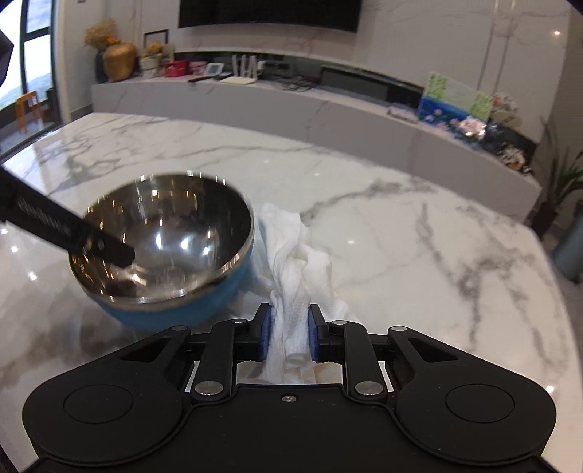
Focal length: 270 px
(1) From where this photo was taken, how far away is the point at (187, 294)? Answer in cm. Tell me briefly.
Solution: Estimated at 13.0 cm.
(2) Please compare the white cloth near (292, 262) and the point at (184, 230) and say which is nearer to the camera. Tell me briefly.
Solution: The white cloth near (292, 262).
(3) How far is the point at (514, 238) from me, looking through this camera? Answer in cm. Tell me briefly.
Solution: The camera is 33.8 cm from the point at (514, 238).
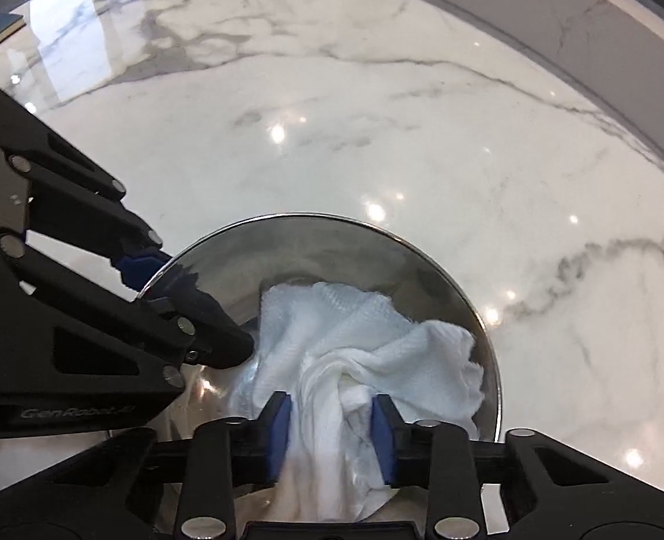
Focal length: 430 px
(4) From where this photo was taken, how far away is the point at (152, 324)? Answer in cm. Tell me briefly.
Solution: Estimated at 11.3 cm.
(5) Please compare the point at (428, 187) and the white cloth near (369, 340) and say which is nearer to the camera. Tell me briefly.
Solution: The white cloth near (369, 340).
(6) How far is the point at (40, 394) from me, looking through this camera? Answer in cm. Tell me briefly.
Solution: The camera is 6.5 cm from the point at (40, 394).
